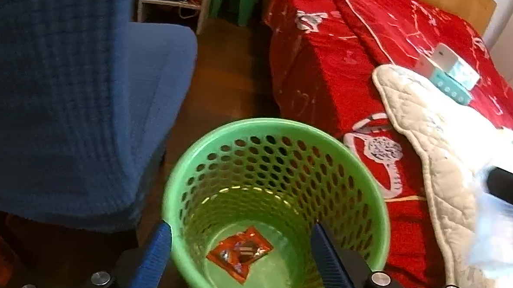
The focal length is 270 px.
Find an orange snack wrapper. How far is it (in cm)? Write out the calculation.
Position in the image: (239, 253)
Edges: (224, 270), (257, 231)
Apparent span = √((257 - 224)² + (270 - 231)²) = 51 px
True span ≈ 9.4 cm
Depth = focal length × true span / apparent span = 270 × 9.4 / 51 = 49.8 cm
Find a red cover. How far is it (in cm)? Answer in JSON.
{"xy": [348, 42], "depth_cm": 61.2}
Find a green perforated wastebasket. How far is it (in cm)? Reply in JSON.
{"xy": [348, 180], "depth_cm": 35.3}
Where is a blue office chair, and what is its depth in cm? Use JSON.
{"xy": [36, 63], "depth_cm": 9.7}
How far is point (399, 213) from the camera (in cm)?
30.3
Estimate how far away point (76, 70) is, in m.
0.110
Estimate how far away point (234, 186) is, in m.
0.443
